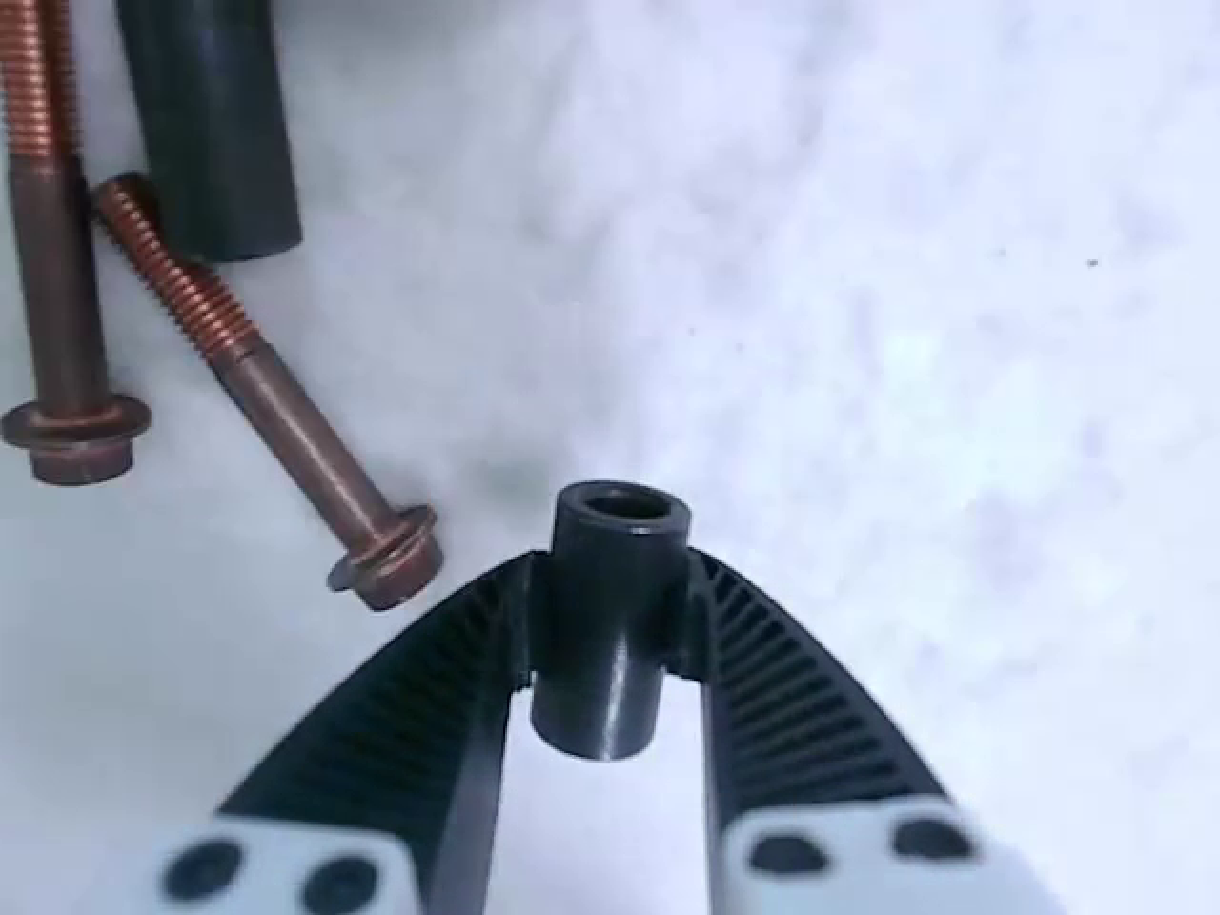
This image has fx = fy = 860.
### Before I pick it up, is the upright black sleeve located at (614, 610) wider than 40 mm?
no

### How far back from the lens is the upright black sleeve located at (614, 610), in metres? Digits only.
0.116

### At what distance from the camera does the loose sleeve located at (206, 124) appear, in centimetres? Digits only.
10.5

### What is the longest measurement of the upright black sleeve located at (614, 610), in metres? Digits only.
0.039

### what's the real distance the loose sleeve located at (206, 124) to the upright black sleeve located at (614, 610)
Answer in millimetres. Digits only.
79

